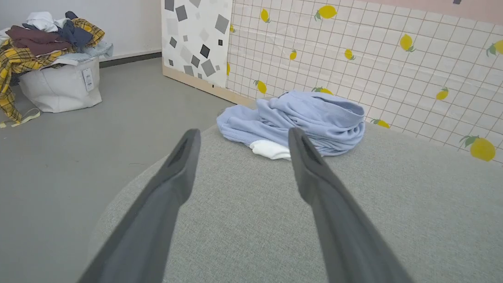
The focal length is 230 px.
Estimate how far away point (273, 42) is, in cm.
108.8
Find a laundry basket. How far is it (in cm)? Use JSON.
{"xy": [59, 88], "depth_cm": 106.8}
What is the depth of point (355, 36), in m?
0.89
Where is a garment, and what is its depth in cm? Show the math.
Pixel: (310, 119)
Edges: (220, 132), (365, 118)
Span in the image = sqrt((365 - 220)^2 + (132 - 118)^2) = 146 px
True span: about 23.5 cm
Depth = focal length * true span / span in the image = 230 * 23.5 / 146 = 37.0 cm
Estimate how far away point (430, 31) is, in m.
0.76
